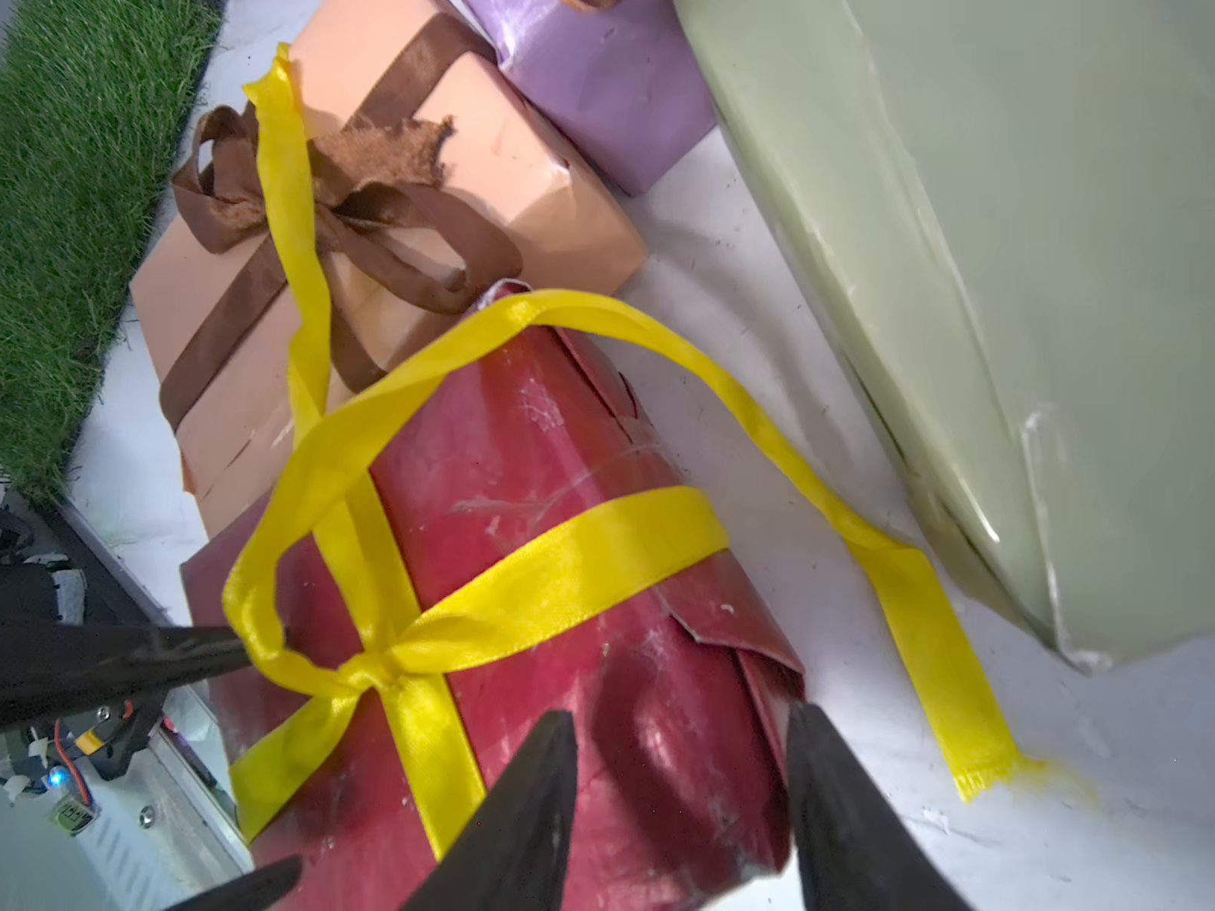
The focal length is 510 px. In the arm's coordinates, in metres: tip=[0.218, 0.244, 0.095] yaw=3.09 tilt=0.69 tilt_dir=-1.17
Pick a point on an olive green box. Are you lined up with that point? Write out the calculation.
Olive green box: pixel (1101, 317)
Where the gripper would land, going straight down: (688, 726)
Error right in the image ~ 0.075 m
Error up in the image ~ 0.070 m
Image right, in the arm's axes = (cos(yaw), sin(yaw)) = (cos(3.09), sin(3.09)) = (-0.999, 0.052)
Image up, in the arm's axes = (-sin(yaw), cos(yaw)) = (-0.052, -0.999)
Move = error right * image right + error up * image up = 0.075 * (-0.999, 0.052) + 0.070 * (-0.052, -0.999) = (-0.079, -0.066) m
Target = tip + move = (0.218, 0.244) + (-0.079, -0.066) = (0.139, 0.178) m
Distance to move = sqrt((-0.079)**2 + (-0.066)**2) = 0.103 m
Lined up (within 0.02 m)? 0.103 >= 0.02, so no
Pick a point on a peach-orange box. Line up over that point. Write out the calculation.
Peach-orange box: pixel (491, 156)
Where the gripper would land, going straight down: (688, 726)
Error right in the image ~ -0.059 m
Error up in the image ~ 0.131 m
Image right, in the arm's axes = (cos(yaw), sin(yaw)) = (cos(3.09), sin(3.09)) = (-0.999, 0.052)
Image up, in the arm's axes = (-sin(yaw), cos(yaw)) = (-0.052, -0.999)
Move = error right * image right + error up * image up = -0.059 * (-0.999, 0.052) + 0.131 * (-0.052, -0.999) = (0.052, -0.134) m
Target = tip + move = (0.218, 0.244) + (0.052, -0.134) = (0.270, 0.110) m
Distance to move = sqrt(0.052**2 + (-0.134)**2) = 0.144 m
Lined up before the move (within 0.02 m)? 0.144 >= 0.02, so no
